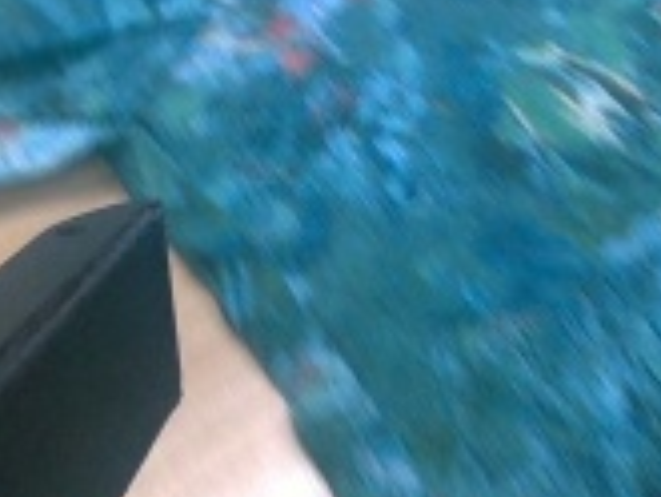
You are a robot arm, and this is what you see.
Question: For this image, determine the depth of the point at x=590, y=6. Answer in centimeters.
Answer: 18.8 cm

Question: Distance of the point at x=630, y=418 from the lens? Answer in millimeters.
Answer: 134 mm

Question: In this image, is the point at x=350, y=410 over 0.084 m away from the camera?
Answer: yes

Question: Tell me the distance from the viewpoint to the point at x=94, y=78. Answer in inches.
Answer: 7.2 in

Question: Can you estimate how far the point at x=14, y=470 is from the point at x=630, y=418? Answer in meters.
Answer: 0.096 m

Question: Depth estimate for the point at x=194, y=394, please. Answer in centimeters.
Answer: 14.6 cm

